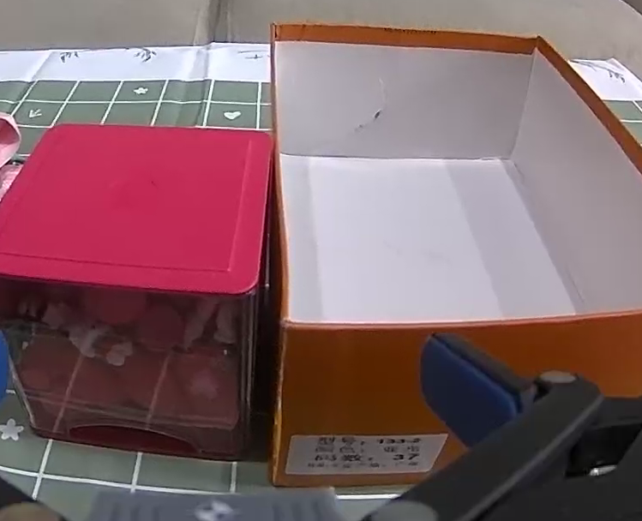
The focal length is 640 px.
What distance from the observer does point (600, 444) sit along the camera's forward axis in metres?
0.096

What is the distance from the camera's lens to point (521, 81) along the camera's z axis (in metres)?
0.473

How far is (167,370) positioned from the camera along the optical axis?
26.0cm

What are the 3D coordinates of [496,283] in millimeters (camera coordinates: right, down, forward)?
(115, 16, 410)

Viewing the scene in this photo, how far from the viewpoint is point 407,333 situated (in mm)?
222

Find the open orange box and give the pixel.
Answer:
[502,343]

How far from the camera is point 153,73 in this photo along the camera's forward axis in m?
0.613

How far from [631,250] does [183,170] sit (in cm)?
25.2

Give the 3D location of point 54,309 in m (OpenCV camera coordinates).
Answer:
(-0.103, 0.021, 0.236)

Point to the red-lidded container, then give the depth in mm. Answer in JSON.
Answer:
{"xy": [125, 257], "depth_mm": 233}

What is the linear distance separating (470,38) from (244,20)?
39.6cm

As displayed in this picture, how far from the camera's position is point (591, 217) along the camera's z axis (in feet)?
1.278

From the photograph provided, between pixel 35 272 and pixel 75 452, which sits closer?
pixel 35 272

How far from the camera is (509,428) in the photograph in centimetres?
8.8

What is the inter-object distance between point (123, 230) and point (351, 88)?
269 mm

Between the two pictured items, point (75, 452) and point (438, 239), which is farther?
point (438, 239)

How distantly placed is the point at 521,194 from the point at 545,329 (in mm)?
276

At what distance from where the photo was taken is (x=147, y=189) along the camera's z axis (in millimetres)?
267

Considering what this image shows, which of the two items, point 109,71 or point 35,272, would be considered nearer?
point 35,272
